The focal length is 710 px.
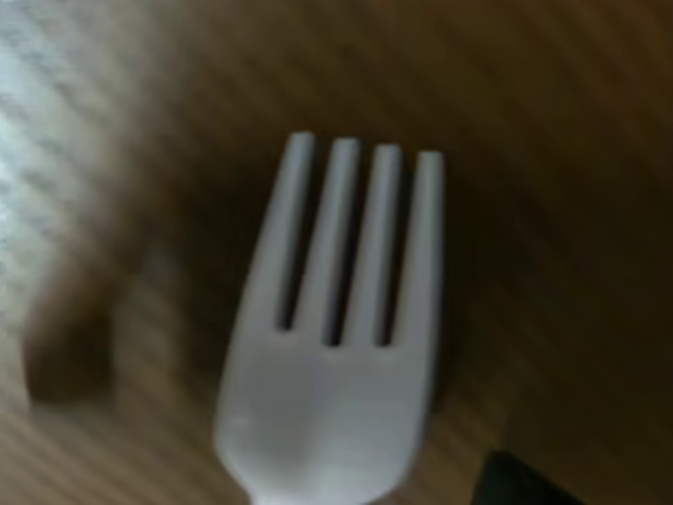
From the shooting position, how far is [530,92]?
0.087 meters

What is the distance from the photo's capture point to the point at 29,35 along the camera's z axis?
0.079m

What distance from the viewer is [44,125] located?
3.30 inches

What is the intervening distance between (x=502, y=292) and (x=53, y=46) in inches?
2.57

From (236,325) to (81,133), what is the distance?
0.103 ft

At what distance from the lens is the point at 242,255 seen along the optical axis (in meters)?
0.094

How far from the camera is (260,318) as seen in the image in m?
0.089

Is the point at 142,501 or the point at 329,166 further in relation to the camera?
the point at 142,501

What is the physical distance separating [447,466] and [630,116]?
0.184 feet

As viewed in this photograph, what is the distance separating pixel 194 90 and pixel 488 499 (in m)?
0.064

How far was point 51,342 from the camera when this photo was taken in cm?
9.8

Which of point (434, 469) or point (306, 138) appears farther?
point (434, 469)

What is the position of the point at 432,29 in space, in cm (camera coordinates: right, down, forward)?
(1.0, -2.5, 8.3)

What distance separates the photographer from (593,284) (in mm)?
99

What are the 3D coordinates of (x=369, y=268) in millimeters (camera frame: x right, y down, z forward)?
(4, 2, 90)

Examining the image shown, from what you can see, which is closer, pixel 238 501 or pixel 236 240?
pixel 236 240

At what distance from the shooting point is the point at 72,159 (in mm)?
86

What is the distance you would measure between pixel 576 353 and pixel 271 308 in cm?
4.4

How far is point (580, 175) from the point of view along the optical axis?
9.2 cm

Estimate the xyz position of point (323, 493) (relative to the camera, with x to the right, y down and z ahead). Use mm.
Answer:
(-2, 34, 102)

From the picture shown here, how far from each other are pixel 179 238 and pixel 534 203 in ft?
0.148
